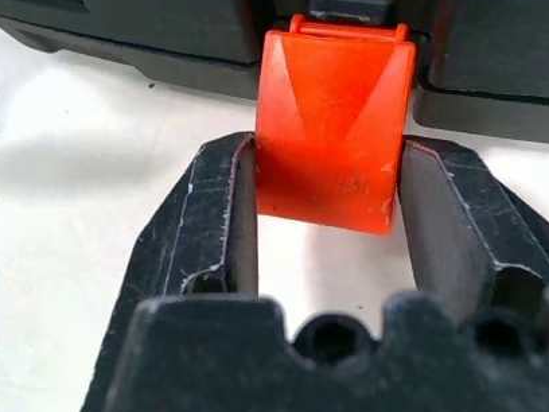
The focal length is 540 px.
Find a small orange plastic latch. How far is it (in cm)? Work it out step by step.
Location: (335, 82)
Edges: (317, 223), (343, 25)
Span in pixels = sqrt((343 - 317)^2 + (223 - 25)^2) = 200 px
True span: about 4.0 cm
Depth = focal length * true span / span in pixels = 540 * 4.0 / 200 = 10.8 cm
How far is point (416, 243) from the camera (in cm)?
10.6
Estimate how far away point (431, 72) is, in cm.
10.0
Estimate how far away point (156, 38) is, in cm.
11.8
